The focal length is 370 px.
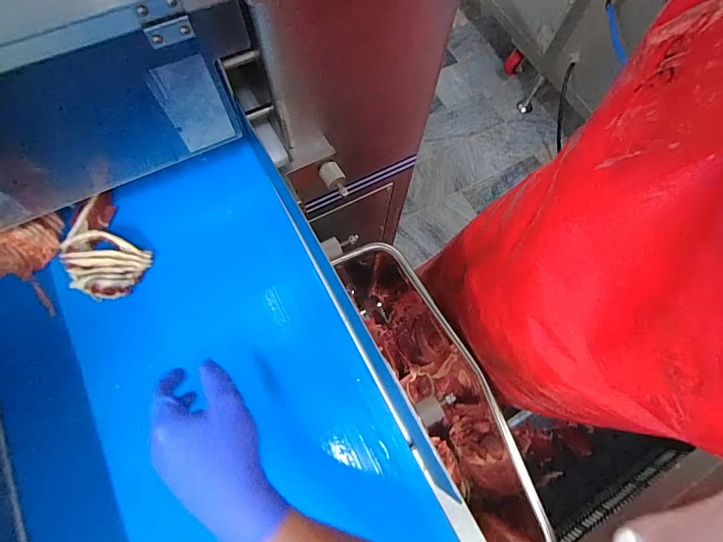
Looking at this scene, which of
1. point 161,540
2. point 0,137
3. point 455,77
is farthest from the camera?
point 455,77

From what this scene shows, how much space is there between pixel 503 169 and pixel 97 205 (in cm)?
137.8

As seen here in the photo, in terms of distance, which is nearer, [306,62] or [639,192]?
[639,192]

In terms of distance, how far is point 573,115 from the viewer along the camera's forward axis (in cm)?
134.1

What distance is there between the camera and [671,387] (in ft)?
0.755

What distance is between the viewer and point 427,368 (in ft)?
3.261

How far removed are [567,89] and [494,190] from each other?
40.6 cm

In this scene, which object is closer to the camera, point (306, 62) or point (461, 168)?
point (306, 62)

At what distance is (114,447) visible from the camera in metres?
0.400

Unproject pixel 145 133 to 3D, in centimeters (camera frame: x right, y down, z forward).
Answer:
(-23.6, -15.1, 40.7)

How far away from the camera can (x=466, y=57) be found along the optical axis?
1.611 metres

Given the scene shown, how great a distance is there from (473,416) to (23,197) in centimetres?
99.4

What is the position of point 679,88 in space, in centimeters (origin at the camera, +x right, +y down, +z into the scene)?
(15.9, -9.1, 18.6)

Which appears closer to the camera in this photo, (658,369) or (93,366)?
(658,369)

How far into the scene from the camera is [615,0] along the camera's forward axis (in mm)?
1038

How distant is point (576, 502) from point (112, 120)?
3.845 feet

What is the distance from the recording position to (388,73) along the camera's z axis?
0.517m

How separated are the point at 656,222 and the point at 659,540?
0.182 metres

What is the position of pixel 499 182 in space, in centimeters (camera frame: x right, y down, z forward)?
(53.8, -34.5, 145.4)

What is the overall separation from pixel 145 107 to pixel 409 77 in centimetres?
34.3

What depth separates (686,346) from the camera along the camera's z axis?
20.5 centimetres

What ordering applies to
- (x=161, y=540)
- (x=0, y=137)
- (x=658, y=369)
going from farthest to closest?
1. (x=161, y=540)
2. (x=0, y=137)
3. (x=658, y=369)

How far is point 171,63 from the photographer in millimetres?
358
